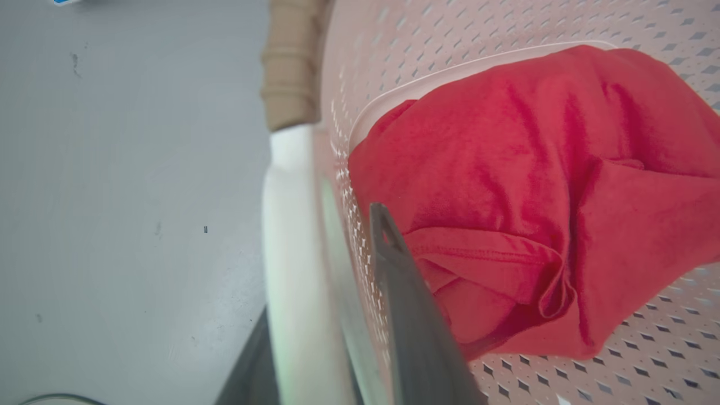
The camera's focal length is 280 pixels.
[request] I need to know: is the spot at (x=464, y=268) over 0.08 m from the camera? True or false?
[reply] true
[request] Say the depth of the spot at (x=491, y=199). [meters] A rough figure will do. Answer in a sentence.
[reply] The camera depth at the spot at (x=491, y=199) is 0.19 m.
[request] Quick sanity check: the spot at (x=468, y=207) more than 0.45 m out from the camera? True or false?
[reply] false
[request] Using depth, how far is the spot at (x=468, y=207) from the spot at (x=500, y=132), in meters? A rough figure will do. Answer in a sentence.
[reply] The vector from the spot at (x=468, y=207) to the spot at (x=500, y=132) has a length of 0.06 m.
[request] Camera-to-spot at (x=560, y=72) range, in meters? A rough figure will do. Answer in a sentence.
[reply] Looking through the camera, the spot at (x=560, y=72) is about 0.19 m away.
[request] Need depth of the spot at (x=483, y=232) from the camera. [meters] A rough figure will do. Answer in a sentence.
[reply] The z-distance from the camera to the spot at (x=483, y=232) is 0.19 m.
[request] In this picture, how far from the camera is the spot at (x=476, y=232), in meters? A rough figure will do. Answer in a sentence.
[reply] The estimated depth of the spot at (x=476, y=232) from the camera is 0.19 m.
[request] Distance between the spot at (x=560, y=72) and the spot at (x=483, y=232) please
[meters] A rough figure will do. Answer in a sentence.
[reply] The straight-line distance between the spot at (x=560, y=72) and the spot at (x=483, y=232) is 0.13 m.
